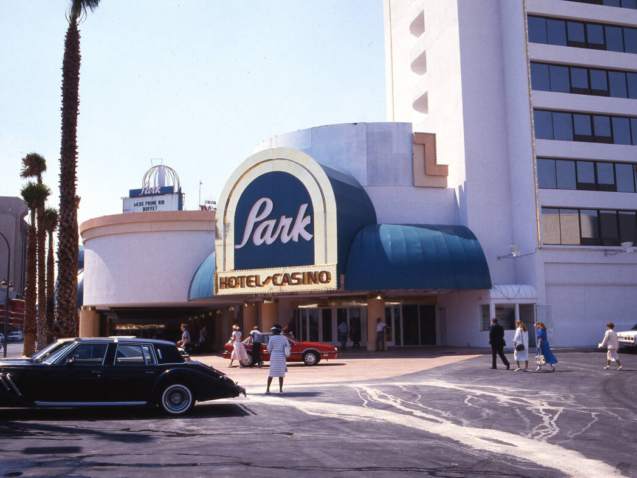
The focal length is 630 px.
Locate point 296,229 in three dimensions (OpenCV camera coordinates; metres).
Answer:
(-1.12, -0.49, 32.62)

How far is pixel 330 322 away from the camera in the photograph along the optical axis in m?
38.2

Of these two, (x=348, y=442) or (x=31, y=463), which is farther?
(x=348, y=442)

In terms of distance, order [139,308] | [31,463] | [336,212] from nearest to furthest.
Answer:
[31,463], [336,212], [139,308]

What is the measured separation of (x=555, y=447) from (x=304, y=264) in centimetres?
2325

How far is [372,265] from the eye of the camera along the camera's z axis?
31.4m

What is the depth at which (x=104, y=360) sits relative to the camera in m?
12.2

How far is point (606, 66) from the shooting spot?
121 feet

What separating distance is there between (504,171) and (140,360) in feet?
94.5

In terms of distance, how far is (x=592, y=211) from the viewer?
35.5 m

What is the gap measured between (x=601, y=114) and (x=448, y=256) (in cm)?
1334

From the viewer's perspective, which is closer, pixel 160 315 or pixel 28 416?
pixel 28 416

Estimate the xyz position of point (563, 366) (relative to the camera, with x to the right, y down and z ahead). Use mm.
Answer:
(8842, 4603, 22868)

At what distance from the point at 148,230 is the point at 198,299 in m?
6.26

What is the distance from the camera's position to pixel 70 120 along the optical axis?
814 inches

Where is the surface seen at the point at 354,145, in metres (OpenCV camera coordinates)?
(2.09, -5.44, 36.55)

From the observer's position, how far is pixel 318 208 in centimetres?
3199

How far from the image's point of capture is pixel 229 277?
34236 mm

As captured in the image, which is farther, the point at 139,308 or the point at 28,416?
the point at 139,308

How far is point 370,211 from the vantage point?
3522 centimetres

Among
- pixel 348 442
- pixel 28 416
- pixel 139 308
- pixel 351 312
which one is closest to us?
pixel 348 442

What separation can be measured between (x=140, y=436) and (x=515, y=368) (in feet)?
52.1

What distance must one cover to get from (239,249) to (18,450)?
25.6 m
